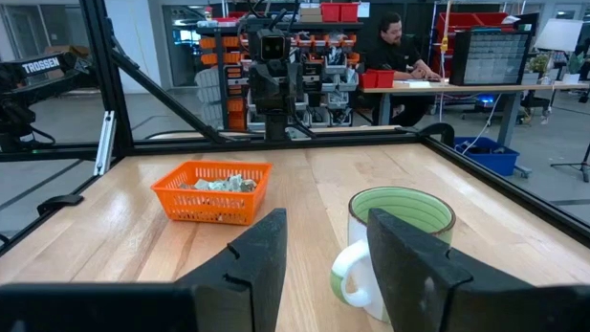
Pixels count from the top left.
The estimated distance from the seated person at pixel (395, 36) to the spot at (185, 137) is 203.9 centimetres.
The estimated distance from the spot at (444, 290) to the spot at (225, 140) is 71.5 centimetres.
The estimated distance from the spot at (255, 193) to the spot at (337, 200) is 15.6 centimetres.
